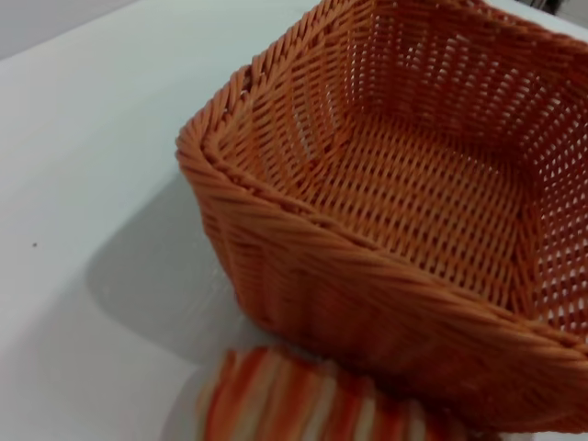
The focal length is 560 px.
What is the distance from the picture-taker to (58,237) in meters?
0.274

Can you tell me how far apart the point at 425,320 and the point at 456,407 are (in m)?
0.061

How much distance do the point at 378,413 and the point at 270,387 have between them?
40mm

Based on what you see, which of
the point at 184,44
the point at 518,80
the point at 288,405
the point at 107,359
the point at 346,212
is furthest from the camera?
the point at 184,44

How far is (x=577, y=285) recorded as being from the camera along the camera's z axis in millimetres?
273

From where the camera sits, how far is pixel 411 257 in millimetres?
308

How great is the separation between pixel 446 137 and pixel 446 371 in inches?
9.58

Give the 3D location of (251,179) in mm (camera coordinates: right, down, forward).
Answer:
(-12, -14, 185)

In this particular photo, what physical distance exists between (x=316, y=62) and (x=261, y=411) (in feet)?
0.657

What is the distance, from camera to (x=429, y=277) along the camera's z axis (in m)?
0.172

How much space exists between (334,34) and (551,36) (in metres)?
0.148

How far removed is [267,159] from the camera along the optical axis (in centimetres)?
27.8

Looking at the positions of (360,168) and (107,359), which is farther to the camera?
(360,168)

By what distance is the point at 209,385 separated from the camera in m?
0.211

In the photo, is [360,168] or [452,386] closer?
[452,386]

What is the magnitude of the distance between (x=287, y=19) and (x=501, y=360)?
427 millimetres

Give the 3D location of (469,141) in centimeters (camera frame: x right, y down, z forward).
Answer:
(13.1, -5.9, 40.8)

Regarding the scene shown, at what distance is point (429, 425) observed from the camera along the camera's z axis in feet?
0.675

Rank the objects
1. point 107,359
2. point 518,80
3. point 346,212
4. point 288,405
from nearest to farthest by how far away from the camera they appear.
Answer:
1. point 288,405
2. point 107,359
3. point 346,212
4. point 518,80

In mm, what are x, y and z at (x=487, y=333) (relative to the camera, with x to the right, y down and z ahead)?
(59, 33, 166)

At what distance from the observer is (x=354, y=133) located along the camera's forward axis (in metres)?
0.384

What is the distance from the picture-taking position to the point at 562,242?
312 millimetres

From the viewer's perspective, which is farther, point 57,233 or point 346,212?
point 346,212
